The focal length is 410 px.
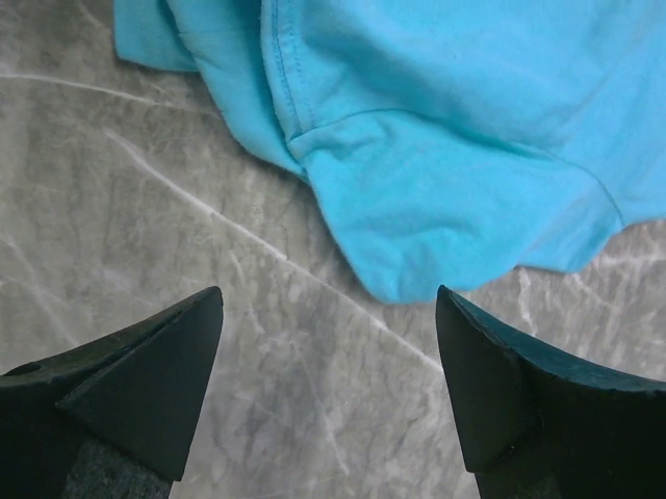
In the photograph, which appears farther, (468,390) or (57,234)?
(57,234)

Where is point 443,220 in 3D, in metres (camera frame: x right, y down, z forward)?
(0.049, -0.013, 0.194)

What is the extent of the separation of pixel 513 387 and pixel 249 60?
15.4cm

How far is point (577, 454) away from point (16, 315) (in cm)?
21.6

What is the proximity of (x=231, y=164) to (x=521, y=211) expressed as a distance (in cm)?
14.3

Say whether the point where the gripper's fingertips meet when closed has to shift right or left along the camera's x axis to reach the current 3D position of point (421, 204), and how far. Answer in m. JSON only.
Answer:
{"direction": "right", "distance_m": 0.043}

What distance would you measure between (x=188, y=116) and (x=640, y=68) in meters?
0.231

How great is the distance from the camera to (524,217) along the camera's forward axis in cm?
20.0

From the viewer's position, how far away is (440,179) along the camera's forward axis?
0.627ft

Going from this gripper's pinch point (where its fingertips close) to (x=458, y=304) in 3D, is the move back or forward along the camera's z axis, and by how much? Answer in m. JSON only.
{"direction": "back", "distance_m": 0.026}

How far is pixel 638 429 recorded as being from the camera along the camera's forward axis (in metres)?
0.050

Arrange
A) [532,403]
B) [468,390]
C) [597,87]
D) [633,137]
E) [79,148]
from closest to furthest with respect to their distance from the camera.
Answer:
1. [532,403]
2. [468,390]
3. [79,148]
4. [597,87]
5. [633,137]

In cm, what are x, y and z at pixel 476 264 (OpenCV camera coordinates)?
(6.4, 0.8, 19.4)

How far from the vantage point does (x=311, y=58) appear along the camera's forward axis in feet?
0.540

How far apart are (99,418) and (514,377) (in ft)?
0.261

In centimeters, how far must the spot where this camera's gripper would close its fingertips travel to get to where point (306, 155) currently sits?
6.9

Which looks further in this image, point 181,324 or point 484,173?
point 484,173

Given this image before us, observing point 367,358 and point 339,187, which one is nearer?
point 339,187

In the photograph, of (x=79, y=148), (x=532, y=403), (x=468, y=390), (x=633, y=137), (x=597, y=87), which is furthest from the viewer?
(x=633, y=137)

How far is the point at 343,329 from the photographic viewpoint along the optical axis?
0.740ft

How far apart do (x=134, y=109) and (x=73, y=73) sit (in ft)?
0.088

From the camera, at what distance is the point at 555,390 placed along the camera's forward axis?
6.5 centimetres

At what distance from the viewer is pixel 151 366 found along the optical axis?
3.76 inches

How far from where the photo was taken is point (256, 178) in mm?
200

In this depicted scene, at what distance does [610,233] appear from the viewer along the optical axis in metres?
0.240

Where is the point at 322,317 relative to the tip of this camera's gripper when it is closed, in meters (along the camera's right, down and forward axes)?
(-0.005, 0.019, 0.071)

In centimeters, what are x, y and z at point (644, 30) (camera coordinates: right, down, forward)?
(15.3, -11.0, 20.5)
